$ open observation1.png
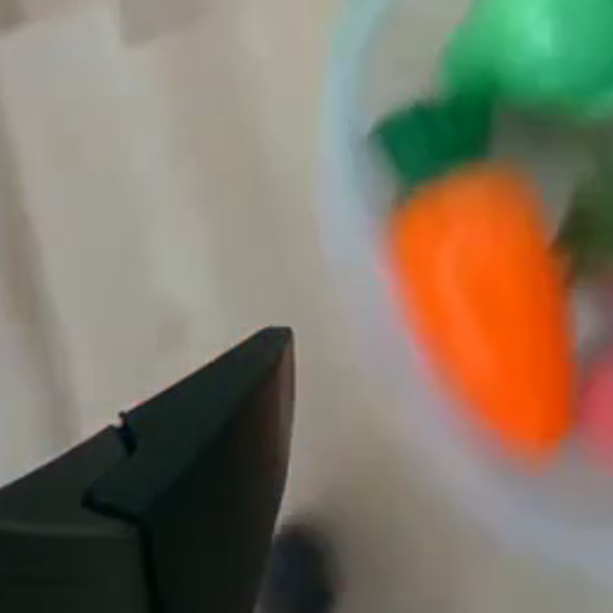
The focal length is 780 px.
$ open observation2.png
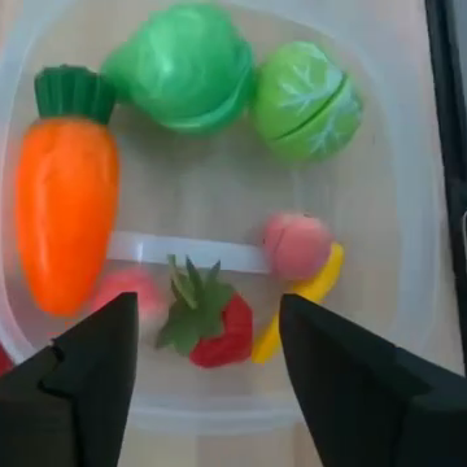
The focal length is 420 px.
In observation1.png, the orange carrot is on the right.
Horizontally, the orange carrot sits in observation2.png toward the left.
